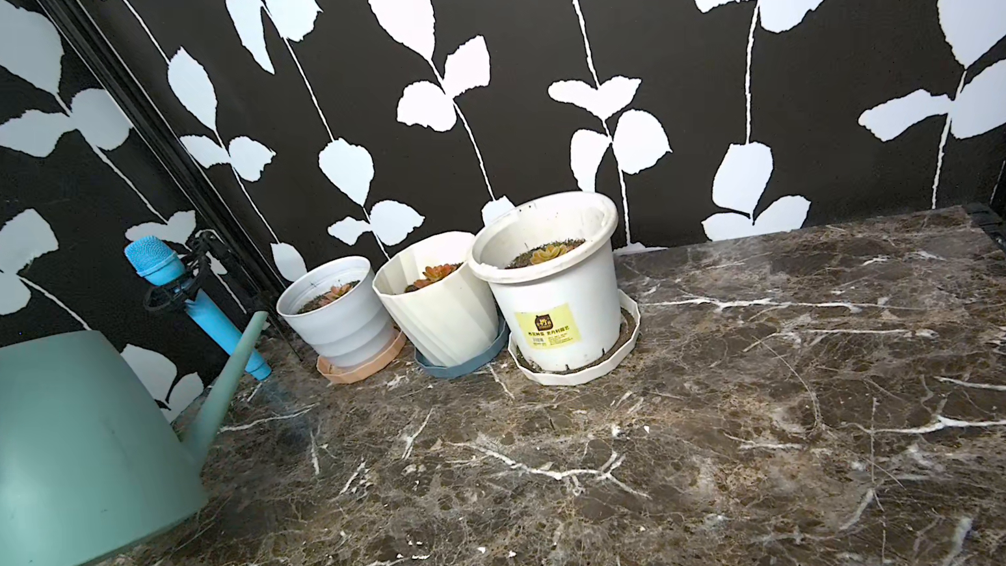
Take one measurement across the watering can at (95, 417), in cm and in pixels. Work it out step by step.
Actual size: about 15.8 cm
Edge pixels: (76, 332), (125, 548)
Apparent size = sqrt((125 - 76)^2 + (548 - 332)^2) = 221 px
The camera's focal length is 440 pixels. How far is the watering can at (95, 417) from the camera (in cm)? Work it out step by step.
Distance from the camera = focal length * actual size / apparent size = 440 * 15.8 / 221 = 31.5 cm
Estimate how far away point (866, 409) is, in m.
0.376
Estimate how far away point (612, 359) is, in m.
0.487
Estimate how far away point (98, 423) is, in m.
0.315
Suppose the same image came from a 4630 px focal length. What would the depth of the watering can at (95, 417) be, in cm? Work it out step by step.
Distance from the camera = focal length * actual size / apparent size = 4630 * 15.8 / 221 = 331.0 cm
